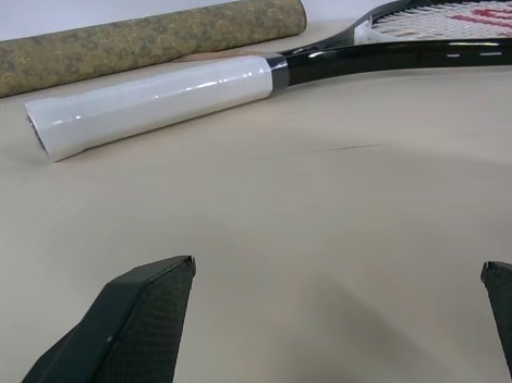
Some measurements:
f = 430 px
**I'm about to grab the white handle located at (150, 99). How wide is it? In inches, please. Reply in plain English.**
From the image, the width of the white handle located at (150, 99) is estimated at 1.2 inches.

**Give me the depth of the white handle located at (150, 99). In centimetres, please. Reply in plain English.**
In this image, the depth of the white handle located at (150, 99) is roughly 26.1 centimetres.

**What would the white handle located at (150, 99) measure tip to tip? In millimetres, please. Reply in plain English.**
At its longest, the white handle located at (150, 99) measures roughly 161 millimetres.

